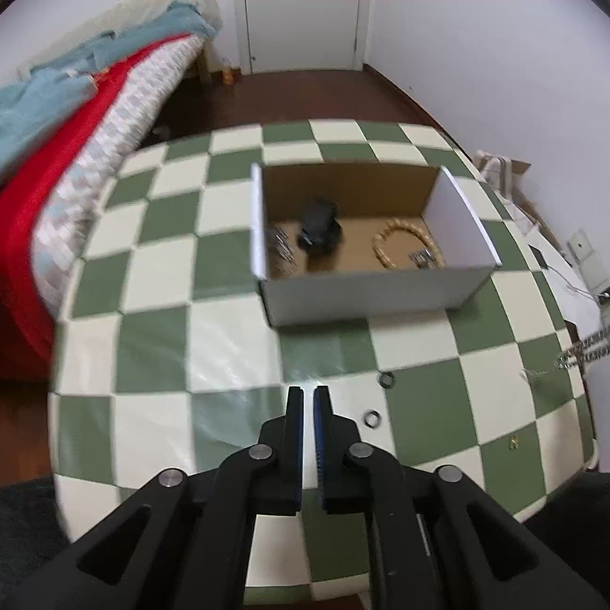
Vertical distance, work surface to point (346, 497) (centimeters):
14.5
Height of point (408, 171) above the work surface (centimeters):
6.1
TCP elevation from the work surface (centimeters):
8.2
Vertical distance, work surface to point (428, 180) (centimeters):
5.3
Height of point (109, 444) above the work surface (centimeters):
0.0
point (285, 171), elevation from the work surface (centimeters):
6.2
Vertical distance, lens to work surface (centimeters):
21.5
